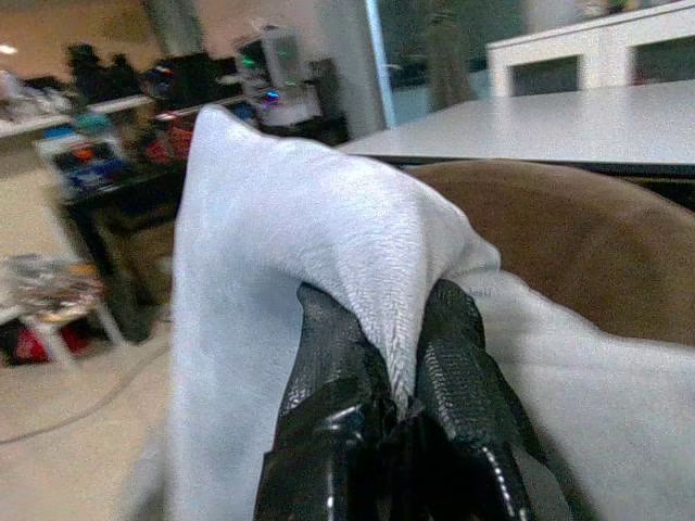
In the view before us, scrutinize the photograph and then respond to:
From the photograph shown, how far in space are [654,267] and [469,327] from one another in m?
0.522

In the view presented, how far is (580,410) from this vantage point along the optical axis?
0.267 feet

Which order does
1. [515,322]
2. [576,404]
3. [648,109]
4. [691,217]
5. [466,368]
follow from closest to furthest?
[466,368] < [576,404] < [515,322] < [691,217] < [648,109]

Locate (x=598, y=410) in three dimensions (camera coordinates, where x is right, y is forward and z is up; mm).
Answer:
(46, 80, -28)

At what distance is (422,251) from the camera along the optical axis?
0.074 meters

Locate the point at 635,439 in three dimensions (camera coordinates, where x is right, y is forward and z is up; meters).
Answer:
(0.050, 0.076, -0.032)

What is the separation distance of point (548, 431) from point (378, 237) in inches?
1.95

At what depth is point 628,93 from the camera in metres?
0.987

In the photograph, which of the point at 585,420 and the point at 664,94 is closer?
the point at 585,420

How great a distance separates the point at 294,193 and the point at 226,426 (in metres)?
0.064

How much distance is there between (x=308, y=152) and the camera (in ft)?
0.381

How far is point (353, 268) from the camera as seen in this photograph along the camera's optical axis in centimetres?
7.3

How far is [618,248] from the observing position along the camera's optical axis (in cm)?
52.5

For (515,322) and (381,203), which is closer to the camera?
(381,203)

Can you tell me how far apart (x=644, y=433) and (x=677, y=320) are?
1.467ft

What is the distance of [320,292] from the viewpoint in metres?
0.079

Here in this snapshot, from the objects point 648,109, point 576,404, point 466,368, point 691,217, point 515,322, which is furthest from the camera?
point 648,109

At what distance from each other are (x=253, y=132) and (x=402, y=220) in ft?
0.333

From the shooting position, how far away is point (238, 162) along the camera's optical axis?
0.139 meters

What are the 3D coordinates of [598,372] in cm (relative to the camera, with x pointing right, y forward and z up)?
(4.9, 8.4, -2.2)

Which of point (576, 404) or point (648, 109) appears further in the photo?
point (648, 109)

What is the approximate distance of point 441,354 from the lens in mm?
62

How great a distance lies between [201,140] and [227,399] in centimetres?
9.5
